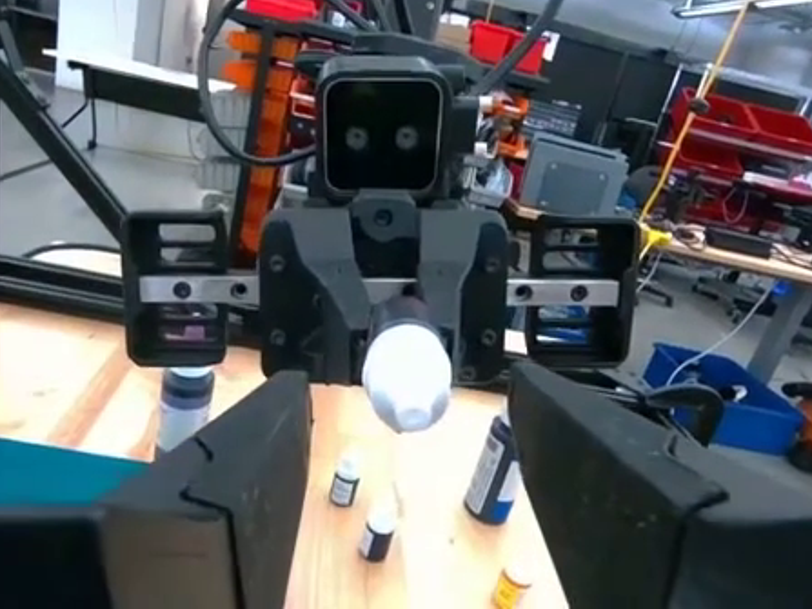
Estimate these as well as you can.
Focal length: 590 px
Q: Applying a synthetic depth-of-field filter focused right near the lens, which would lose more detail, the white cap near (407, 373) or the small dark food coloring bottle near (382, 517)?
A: the small dark food coloring bottle
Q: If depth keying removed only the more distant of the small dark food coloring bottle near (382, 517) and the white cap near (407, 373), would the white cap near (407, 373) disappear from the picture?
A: no
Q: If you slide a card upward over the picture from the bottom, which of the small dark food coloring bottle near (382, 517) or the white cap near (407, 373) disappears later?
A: the white cap
